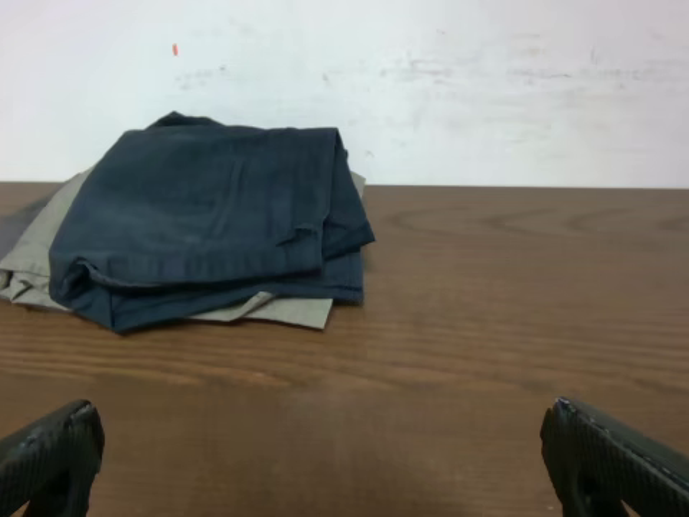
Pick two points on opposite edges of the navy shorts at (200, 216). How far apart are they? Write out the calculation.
Real size ≈ 25.2 cm
Edge pixels: (58, 234), (358, 197)
Size in the image = √((358 - 58)² + (234 - 197)²) = 302 px
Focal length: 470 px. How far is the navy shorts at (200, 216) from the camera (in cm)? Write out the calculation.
Depth = focal length · real size / size in the image = 470 · 25.2 / 302 = 39.2 cm
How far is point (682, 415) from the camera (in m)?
0.296
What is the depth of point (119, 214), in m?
0.381
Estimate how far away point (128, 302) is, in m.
0.346
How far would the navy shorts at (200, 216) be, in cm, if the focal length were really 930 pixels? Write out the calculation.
Depth = focal length · real size / size in the image = 930 · 25.2 / 302 = 77.6 cm
